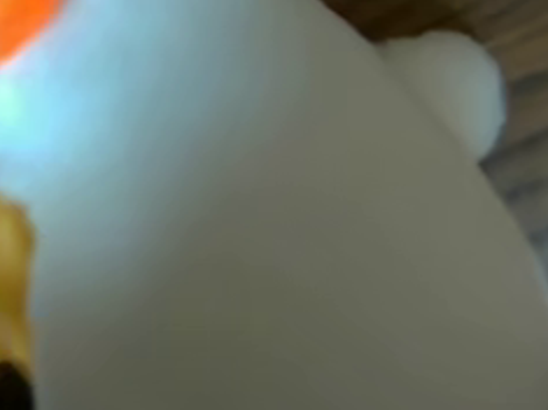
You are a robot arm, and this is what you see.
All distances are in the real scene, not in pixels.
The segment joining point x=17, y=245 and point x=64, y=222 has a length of 0.7 cm.
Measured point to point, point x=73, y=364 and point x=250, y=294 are 1.8 cm apart.
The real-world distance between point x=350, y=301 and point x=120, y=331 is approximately 2.2 cm.
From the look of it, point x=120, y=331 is 7.3 cm from the camera.
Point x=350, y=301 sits 7.4 cm from the camera.
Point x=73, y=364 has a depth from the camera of 7.4 cm.
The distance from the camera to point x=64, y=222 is 7.6 cm.
